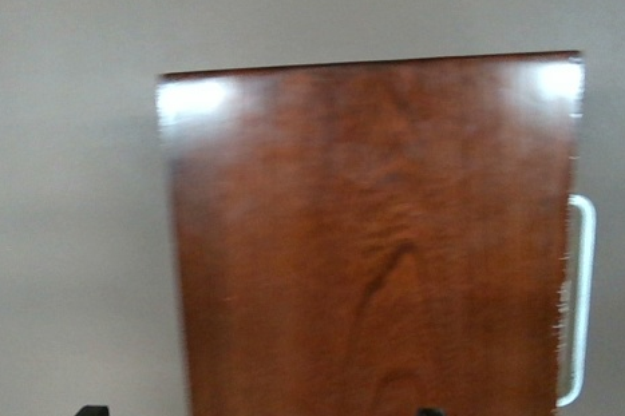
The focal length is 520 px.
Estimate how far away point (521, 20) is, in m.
0.488
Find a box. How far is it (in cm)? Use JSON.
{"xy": [370, 300], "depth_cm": 34.1}
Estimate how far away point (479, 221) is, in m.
0.322
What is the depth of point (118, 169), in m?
0.571
